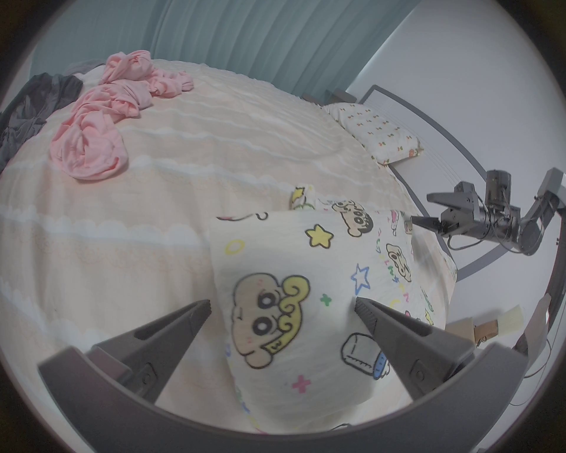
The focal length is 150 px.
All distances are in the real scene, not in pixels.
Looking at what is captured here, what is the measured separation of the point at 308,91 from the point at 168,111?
1559 millimetres

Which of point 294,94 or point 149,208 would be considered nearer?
point 149,208

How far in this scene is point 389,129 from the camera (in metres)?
0.733

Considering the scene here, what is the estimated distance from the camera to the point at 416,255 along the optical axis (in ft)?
1.008

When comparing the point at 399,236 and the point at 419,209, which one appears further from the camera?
the point at 419,209

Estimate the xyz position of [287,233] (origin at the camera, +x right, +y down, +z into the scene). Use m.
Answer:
(0.004, 0.005, 0.107)

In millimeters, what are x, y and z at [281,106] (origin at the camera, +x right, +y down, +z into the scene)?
(-4, -435, 467)

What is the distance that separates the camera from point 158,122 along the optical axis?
156 millimetres

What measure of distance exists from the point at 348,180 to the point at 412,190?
32.52 inches

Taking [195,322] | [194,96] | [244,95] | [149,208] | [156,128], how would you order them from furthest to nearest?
1. [244,95]
2. [194,96]
3. [156,128]
4. [149,208]
5. [195,322]

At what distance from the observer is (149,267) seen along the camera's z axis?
81mm

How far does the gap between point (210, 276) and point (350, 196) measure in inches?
10.39

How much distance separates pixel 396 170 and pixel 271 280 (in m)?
1.151

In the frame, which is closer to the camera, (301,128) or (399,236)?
(399,236)

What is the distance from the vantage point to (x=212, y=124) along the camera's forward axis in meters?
0.204

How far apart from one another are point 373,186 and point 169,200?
0.456m

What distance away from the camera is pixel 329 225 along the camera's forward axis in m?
0.122

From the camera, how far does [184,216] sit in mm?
109

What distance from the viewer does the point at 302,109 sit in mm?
621

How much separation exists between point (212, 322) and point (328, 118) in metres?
1.002

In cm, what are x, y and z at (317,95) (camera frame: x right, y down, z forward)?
(36.1, -132.0, 122.9)

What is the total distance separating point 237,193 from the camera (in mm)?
145

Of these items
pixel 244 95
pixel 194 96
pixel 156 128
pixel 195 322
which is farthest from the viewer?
pixel 244 95
